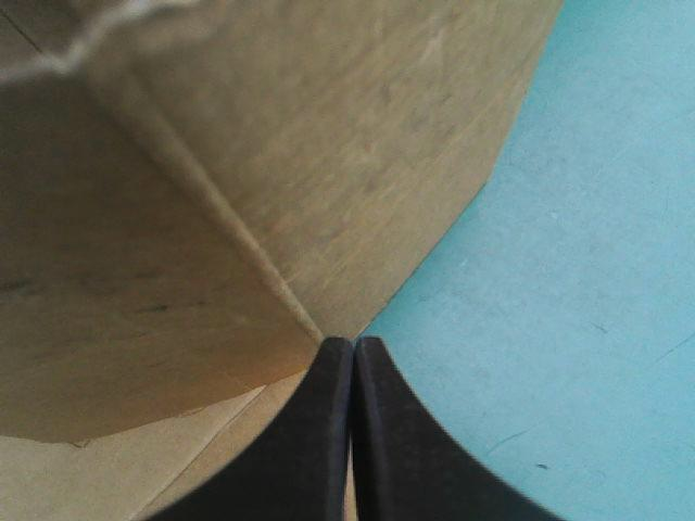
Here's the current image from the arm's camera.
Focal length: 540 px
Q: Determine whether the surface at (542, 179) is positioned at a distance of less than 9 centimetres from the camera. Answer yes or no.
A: No.
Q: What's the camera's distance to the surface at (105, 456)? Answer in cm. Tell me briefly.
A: Looks like 19.9 centimetres.
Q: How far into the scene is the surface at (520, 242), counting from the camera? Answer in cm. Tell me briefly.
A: Roughly 21.8 centimetres.
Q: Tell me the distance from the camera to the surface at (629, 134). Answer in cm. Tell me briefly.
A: Close to 23.2 centimetres.
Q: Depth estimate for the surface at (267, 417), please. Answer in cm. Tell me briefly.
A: 20.1 centimetres.
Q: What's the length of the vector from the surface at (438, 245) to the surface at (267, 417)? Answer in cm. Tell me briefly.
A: Just about 9.4 centimetres.
